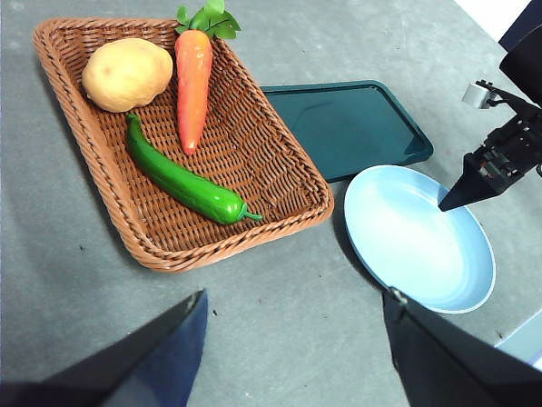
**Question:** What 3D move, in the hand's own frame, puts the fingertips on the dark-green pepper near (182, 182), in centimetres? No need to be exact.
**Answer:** Shift 10 centimetres left, 3 centimetres down and 25 centimetres forward.

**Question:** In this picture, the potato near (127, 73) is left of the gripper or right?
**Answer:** From what I can see, left.

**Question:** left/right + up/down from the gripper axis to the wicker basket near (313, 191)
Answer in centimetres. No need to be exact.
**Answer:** In gripper coordinates, pointing the fingers straight at the wicker basket near (313, 191) calls for a shift of 2 centimetres right and 4 centimetres down.

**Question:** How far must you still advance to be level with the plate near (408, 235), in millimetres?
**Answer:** Approx. 342 millimetres.

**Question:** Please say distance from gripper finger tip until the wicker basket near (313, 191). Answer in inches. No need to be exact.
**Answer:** It measures 11 inches.

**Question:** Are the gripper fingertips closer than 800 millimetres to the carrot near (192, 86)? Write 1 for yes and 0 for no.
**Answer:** 1

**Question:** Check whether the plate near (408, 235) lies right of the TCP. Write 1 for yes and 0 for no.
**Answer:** 1

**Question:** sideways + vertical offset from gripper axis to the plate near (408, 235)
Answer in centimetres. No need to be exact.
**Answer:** To center the plate near (408, 235) on the tool axis, the gripper moves 13 centimetres right and 12 centimetres down.

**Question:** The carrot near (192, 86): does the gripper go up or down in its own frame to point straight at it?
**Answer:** In the gripper frame, the vertical direction toward the carrot near (192, 86) is up.

